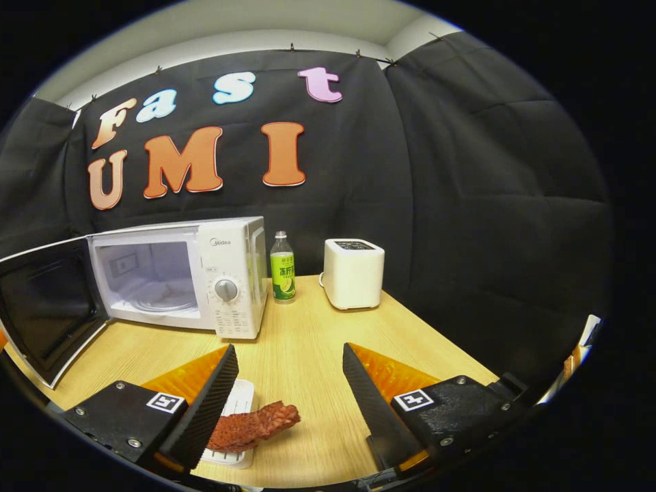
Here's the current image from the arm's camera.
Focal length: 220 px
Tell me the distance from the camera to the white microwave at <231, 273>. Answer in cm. 33.2
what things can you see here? there's an open microwave, a bottle, a white boxy appliance, a white tray with a reddish-brown item on it, big letters on a black curtain and a gripper's two jaws.
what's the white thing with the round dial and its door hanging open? it's a microwave.
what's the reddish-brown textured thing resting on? it's resting on a white tray on the table.
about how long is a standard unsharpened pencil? a standard new pencil is about 19 centimetres long.
